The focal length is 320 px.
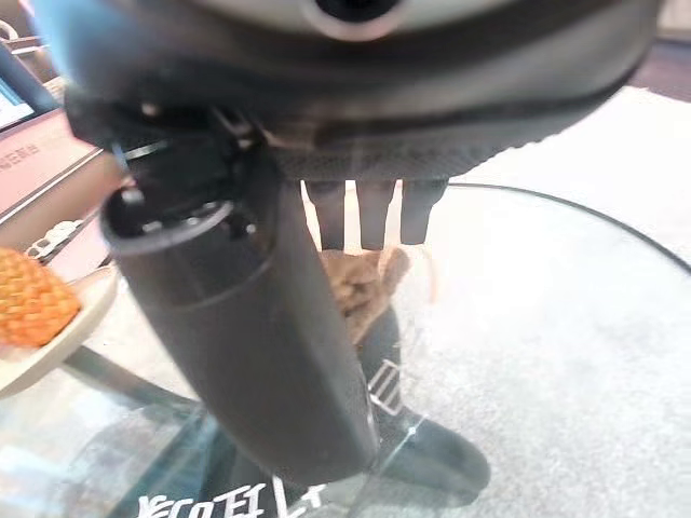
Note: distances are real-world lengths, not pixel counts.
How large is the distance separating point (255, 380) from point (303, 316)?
17 mm

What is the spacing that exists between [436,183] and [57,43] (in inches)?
3.61

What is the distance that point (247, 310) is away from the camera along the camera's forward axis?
0.061 m

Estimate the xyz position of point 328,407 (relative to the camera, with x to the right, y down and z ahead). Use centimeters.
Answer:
(-0.4, 3.3, 7.9)

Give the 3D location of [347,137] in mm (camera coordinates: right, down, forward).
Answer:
(1, -23, 57)

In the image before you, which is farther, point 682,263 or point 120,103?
point 682,263

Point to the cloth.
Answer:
[363, 286]

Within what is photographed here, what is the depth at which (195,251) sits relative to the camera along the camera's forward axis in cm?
5.5

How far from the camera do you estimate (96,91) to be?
50 mm

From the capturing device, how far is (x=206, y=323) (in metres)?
0.061

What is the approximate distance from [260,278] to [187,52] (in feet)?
0.117

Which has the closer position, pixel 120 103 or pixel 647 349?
pixel 120 103

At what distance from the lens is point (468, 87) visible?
4.9 cm

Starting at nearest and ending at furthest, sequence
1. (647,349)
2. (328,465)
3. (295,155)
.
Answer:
(295,155) < (328,465) < (647,349)

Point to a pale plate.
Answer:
(65, 336)

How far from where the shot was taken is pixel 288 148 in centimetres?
6.1

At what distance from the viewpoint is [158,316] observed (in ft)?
0.201

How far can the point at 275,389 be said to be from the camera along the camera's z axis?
71 millimetres
